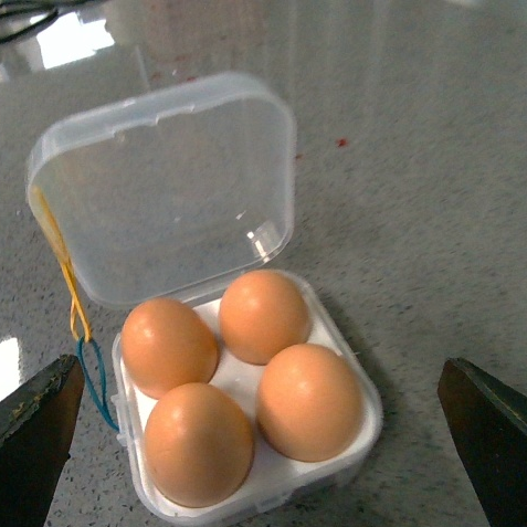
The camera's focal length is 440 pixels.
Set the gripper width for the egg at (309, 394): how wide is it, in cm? 3.9 centimetres
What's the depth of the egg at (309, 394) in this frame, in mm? 156 millimetres
